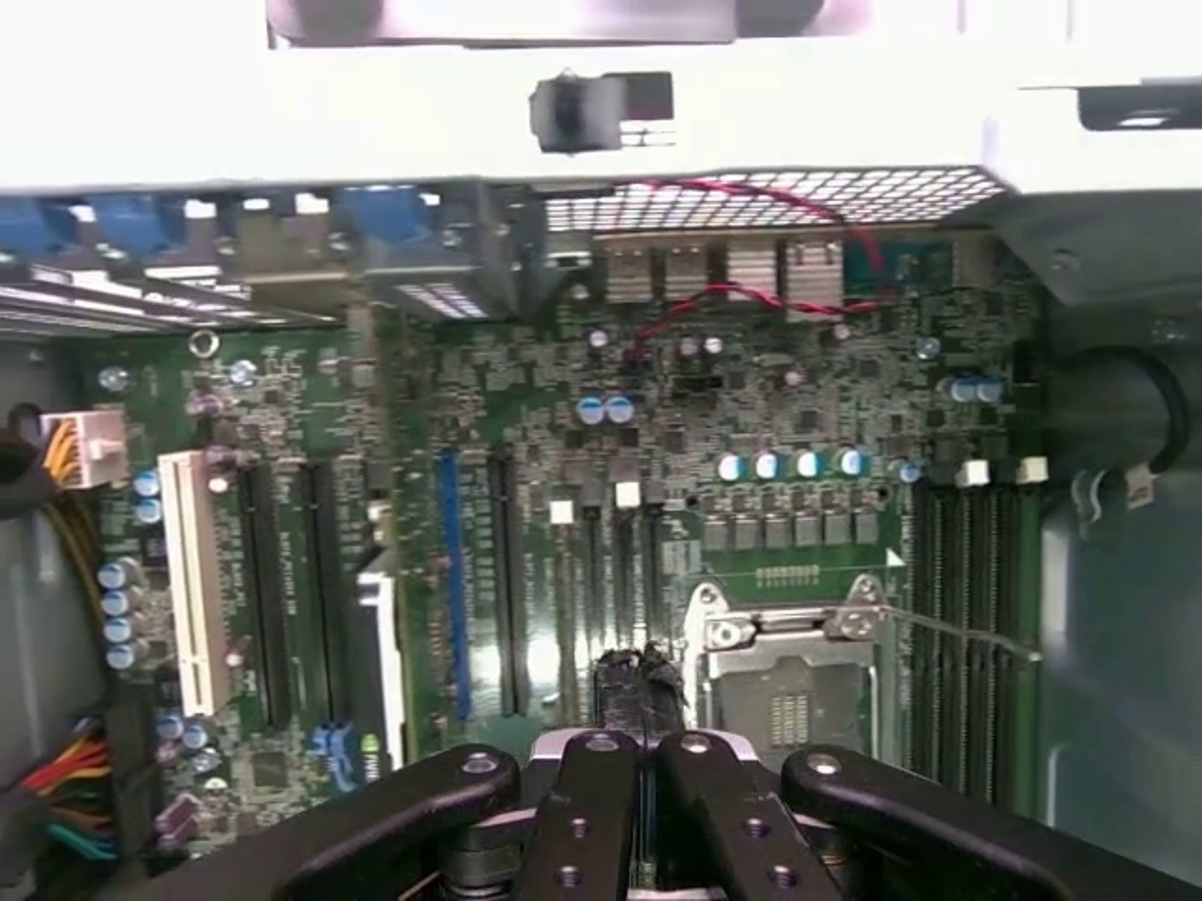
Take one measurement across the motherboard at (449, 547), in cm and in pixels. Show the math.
Real span ≈ 31.5 cm
Endpoints: (104, 566), (1038, 517)
Apparent span = √((1038 − 104)² + (566 − 517)²) = 935 px
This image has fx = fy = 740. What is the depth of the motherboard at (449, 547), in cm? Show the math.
Distance from the camera = focal length × real span / apparent span = 740 × 31.5 / 935 = 24.9 cm
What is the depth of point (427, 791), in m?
0.093
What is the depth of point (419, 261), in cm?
13.5
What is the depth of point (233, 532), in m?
0.246
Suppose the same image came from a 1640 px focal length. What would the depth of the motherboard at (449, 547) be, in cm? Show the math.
Distance from the camera = focal length × real span / apparent span = 1640 × 31.5 / 935 = 55.3 cm
